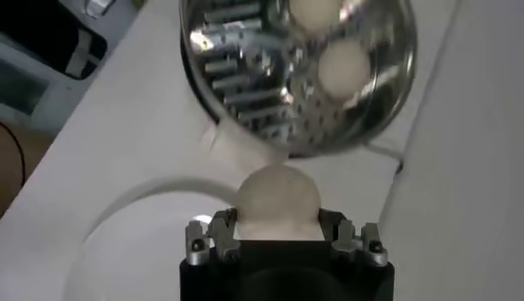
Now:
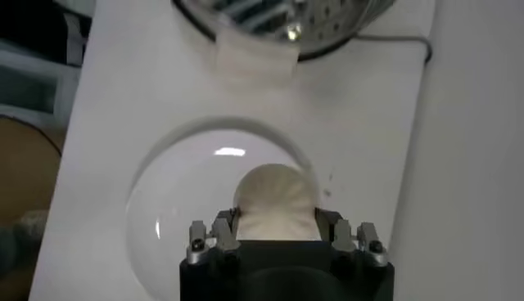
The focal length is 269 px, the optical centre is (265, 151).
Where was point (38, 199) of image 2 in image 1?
out of view
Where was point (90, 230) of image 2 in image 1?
[28, 267]
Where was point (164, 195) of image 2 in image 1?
[121, 245]
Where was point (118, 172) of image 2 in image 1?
[82, 211]
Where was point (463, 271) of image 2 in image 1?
out of view
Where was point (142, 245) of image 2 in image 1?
[80, 295]
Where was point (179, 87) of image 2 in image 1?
[170, 144]
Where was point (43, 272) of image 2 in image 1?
out of view
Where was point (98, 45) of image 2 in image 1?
[105, 87]
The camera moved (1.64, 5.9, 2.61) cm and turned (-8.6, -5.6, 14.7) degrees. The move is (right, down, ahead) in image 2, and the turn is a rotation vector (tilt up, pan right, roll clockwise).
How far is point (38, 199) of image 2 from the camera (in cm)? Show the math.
Same point in image 1: out of view, so can't triangulate
Depth by eye ~ 106.4 cm
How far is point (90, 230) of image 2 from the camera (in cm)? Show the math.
Same point in image 1: (28, 267)
Lens distortion: small
Without the rotation = (28, 267) rotated by (8.6, 5.6, -14.7) degrees = (110, 261)
Disparity in y = 261 - 230 = 31 px
Pixels from centre = 261 - 151 = 110 px
Depth = (focal length * move down - pixels from centre * move ahead) / disparity = (269 * 5.9 - 110 * 2.61) / 31 = (1587.1 - 287.1) / 31 = 1300 / 31 = 41.9 cm
